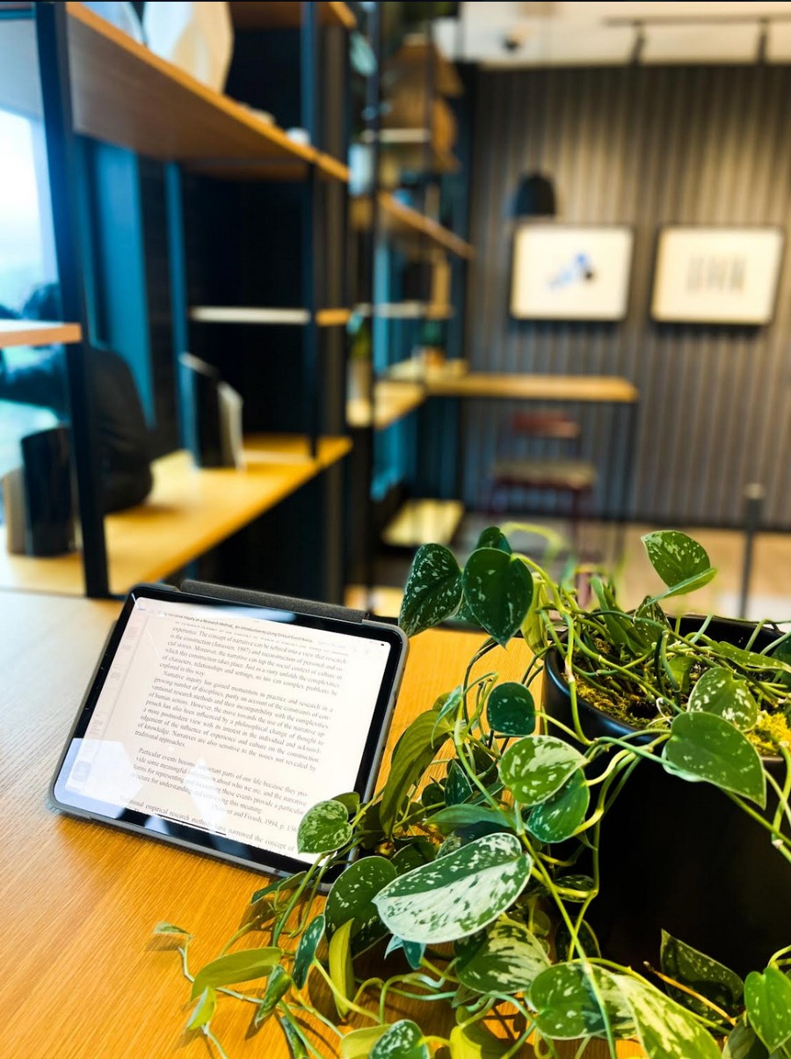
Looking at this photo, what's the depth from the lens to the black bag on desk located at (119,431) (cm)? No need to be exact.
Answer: approximately 280 cm
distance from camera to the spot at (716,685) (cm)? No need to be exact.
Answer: approximately 140 cm
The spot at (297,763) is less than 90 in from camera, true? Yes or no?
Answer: yes
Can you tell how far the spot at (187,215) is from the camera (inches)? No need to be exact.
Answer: approximately 135 in
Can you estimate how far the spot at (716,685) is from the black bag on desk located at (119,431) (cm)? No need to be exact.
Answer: approximately 183 cm
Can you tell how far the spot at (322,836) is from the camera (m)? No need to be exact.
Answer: approximately 1.48 m
